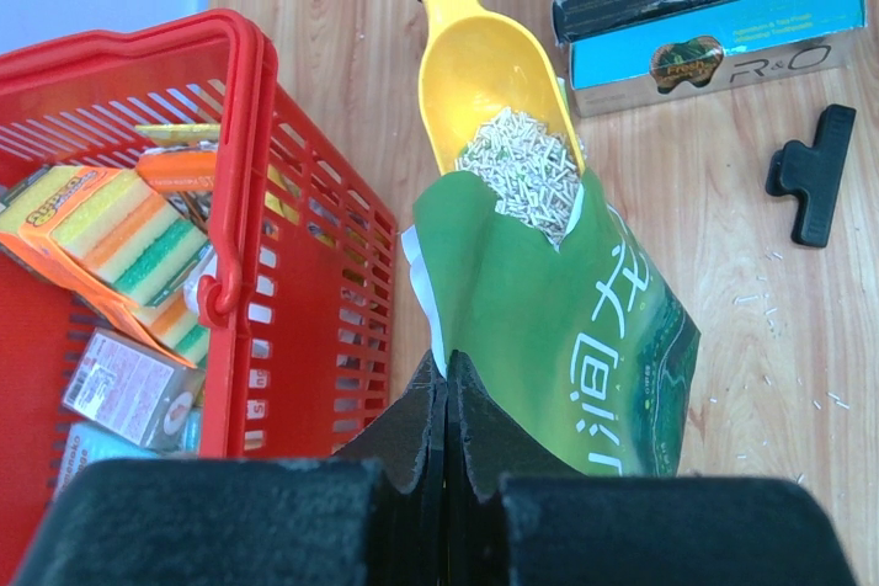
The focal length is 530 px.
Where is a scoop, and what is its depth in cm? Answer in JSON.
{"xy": [486, 73], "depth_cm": 23.0}
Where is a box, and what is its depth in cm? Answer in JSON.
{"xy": [715, 46], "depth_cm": 36.7}
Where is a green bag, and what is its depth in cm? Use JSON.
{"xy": [570, 325], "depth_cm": 20.6}
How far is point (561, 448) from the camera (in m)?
0.19
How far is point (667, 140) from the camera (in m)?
0.41
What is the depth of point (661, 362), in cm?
27.2
